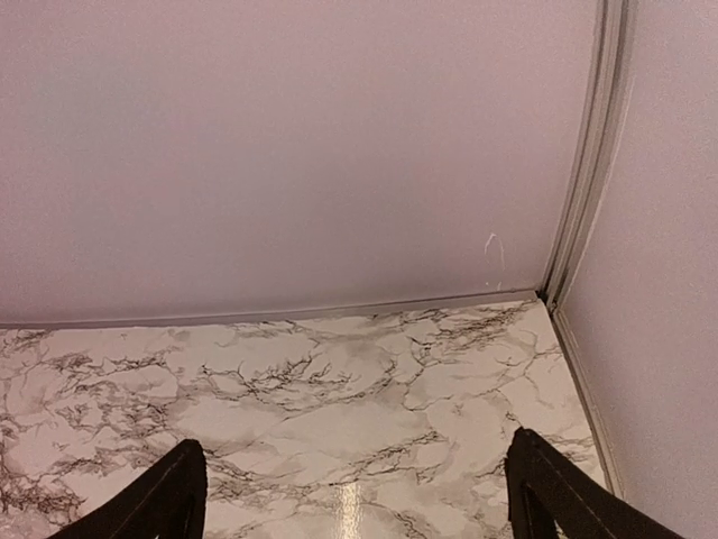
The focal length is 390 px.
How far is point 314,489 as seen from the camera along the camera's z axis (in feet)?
1.145

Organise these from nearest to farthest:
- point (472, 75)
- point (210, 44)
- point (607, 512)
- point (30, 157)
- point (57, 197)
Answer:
point (607, 512) < point (210, 44) < point (472, 75) < point (30, 157) < point (57, 197)

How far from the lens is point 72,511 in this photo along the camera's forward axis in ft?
1.048

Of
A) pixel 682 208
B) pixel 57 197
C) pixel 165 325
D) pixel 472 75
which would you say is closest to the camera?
pixel 682 208

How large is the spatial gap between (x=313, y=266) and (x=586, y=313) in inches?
14.24

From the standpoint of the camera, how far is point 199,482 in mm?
87

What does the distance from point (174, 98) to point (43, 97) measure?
0.182 m

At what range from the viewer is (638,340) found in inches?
12.63

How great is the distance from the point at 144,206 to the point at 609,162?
55.3 centimetres

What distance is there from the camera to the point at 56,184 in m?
0.403

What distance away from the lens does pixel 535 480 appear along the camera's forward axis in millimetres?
76

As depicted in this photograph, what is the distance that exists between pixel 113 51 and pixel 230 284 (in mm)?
335

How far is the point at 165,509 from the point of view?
0.068 m

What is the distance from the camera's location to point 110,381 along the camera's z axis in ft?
1.526

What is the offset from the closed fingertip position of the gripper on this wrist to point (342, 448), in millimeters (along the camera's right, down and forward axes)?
(-8, 141, 287)

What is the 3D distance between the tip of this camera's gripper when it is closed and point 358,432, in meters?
0.326

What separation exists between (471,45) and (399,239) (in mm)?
241

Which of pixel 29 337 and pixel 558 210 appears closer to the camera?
pixel 558 210

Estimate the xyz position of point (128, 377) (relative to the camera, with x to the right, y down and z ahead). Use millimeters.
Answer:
(-311, 157, 469)

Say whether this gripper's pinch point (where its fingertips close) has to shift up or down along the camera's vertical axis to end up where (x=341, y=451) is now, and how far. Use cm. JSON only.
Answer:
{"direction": "down", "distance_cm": 14.5}

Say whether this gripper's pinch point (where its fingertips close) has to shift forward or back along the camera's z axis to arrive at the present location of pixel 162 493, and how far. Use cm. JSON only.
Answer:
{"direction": "back", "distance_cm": 2.6}

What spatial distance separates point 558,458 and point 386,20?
0.351 meters

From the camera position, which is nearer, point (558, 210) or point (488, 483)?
point (488, 483)

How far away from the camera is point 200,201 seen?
1.412ft

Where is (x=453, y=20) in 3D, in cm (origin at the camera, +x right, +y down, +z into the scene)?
(9.6, -22.6, 29.9)

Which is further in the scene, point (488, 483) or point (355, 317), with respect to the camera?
point (355, 317)

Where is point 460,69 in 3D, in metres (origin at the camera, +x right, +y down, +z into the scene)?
(0.107, -0.190, 0.331)
